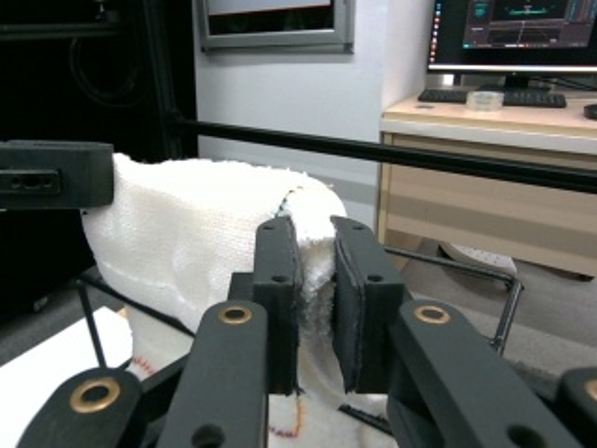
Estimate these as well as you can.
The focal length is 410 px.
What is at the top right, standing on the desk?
A computer monitor
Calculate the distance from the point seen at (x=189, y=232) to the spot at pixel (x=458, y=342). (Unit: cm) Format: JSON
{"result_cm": 11.6}
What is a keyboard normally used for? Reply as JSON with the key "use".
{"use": "typing on a computer"}
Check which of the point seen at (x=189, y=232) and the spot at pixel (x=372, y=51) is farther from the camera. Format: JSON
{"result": "spot at pixel (x=372, y=51)"}
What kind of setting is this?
An office or lab room
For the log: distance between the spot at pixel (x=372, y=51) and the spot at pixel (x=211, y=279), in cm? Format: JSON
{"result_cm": 123.3}
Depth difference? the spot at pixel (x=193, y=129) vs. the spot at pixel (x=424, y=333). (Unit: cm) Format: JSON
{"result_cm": 129.8}
